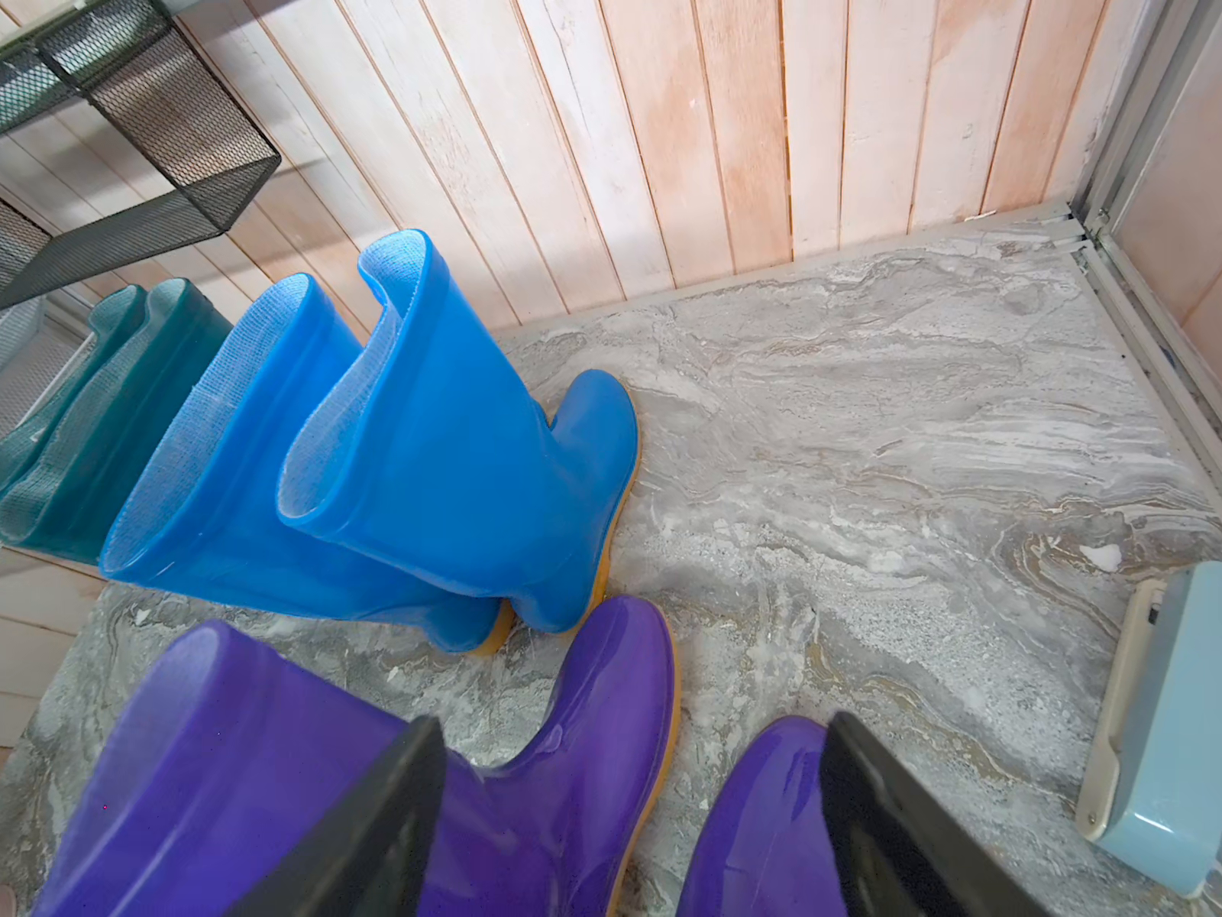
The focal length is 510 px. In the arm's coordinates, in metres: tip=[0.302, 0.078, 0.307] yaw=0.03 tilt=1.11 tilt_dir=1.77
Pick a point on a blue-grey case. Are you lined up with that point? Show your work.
Blue-grey case: at (1178, 730)
Where the gripper would land, going straight down: (780, 811)
Error right in the picture ≈ 0.194 m
Error up in the picture ≈ 0.029 m
Picture right, in the arm's axes = (cos(yaw), sin(yaw)) = (cos(0.03), sin(0.03)) = (1.000, 0.030)
Picture up, in the arm's axes = (-sin(yaw), cos(yaw)) = (-0.030, 1.000)
Move = error right × picture right + error up × picture up = 0.194 × (1.000, 0.030) + 0.029 × (-0.030, 1.000) = (0.193, 0.035) m
Goal = tip + move = (0.302, 0.078) + (0.193, 0.035) = (0.495, 0.113) m
Length of the move = √(0.193² + 0.035²) = 0.196 m
Lined up (within 0.02 m)? 0.196 ≥ 0.02, so no
